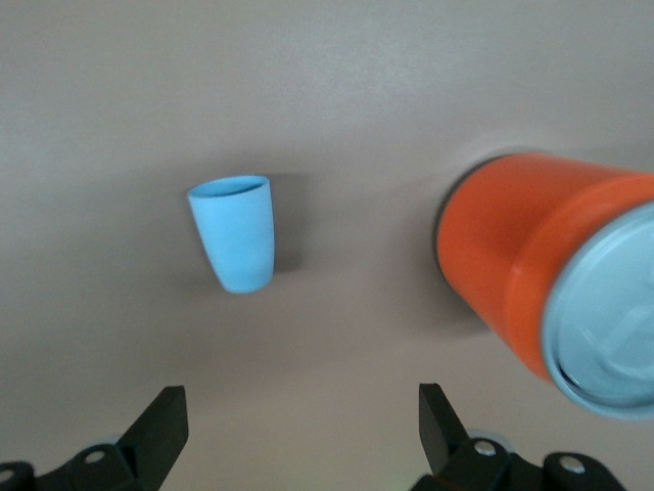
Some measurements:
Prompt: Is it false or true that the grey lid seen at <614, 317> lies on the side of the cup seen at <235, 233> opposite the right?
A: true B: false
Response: B

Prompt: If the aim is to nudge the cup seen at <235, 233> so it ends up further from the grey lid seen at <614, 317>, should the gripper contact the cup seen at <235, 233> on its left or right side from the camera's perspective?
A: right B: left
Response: A

